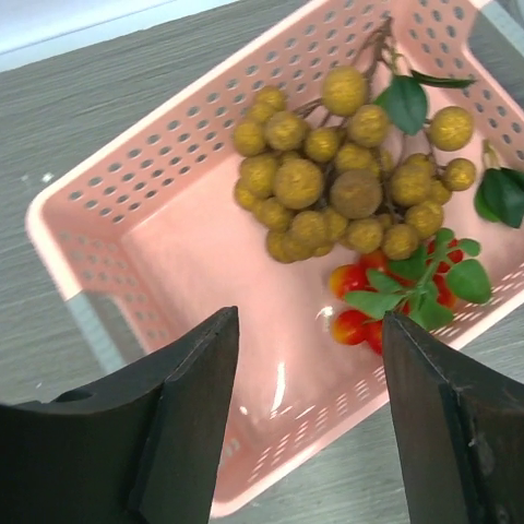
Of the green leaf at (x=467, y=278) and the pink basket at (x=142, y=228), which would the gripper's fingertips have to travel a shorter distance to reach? The green leaf
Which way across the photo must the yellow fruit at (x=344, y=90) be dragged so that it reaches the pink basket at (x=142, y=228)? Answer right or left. Left
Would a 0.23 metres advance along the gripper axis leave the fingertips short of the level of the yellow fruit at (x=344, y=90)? Nope
